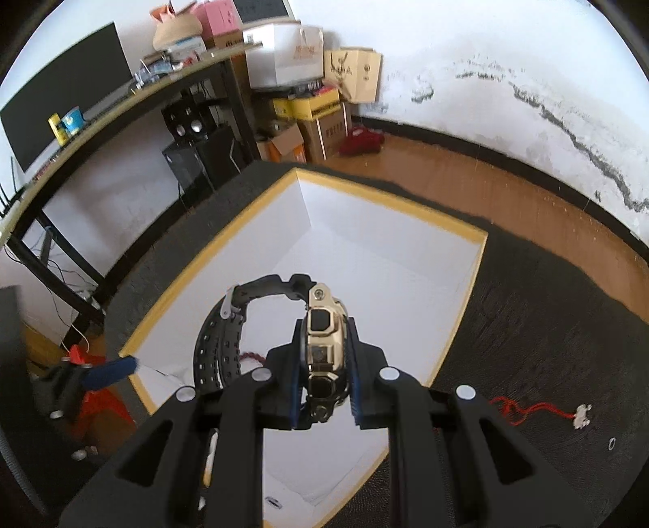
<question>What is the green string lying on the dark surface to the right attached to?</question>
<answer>The string is red, not green, and it has a small whitish piece at its end.</answer>
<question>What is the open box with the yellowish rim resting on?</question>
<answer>It is resting on a dark, textured surface.</answer>
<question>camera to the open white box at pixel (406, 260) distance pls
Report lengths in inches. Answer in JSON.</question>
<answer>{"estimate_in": 11.6}</answer>
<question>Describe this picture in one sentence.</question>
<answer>A black gripper holds a gold-and-black wristwatch above an open white box on a dark surface, with a desk, stacked boxes and a cracked white wall in the background.</answer>
